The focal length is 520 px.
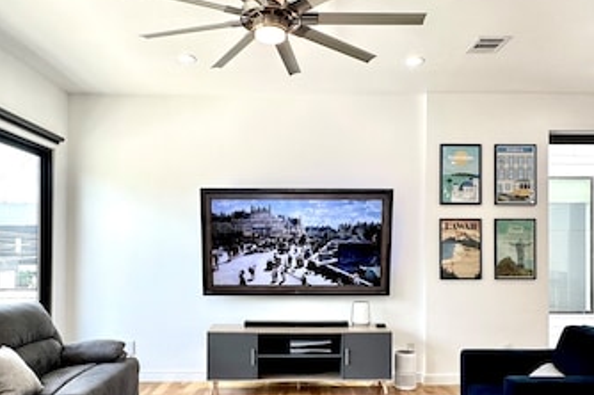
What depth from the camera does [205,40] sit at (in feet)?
13.2

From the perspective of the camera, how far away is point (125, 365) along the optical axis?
376 centimetres

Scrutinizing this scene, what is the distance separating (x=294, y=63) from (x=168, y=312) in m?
3.06

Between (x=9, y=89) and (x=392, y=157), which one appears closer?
(x=9, y=89)

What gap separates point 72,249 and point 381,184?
322 centimetres

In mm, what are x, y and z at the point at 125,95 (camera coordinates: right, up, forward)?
(-1744, 1004, 5502)

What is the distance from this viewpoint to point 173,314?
206 inches

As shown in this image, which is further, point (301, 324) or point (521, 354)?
point (301, 324)

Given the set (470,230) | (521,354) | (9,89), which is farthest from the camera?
(470,230)

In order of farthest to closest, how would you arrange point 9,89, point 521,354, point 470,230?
1. point 470,230
2. point 9,89
3. point 521,354

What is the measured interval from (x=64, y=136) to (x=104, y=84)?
70cm

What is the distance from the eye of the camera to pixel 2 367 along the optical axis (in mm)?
2901

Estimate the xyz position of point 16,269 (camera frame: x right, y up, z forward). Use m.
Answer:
(-2.50, -0.66, 4.62)

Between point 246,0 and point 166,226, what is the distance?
3195 mm

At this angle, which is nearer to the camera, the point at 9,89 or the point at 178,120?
the point at 9,89

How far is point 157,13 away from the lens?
3.60 meters

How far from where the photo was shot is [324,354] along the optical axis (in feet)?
15.4

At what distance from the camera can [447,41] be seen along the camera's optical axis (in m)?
4.09

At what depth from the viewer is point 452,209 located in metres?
5.25

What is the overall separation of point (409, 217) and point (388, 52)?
175cm

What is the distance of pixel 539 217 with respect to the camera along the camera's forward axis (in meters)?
5.21

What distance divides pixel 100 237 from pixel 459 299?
3.68 metres

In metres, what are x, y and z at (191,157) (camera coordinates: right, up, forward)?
(-1.07, 0.38, 5.40)
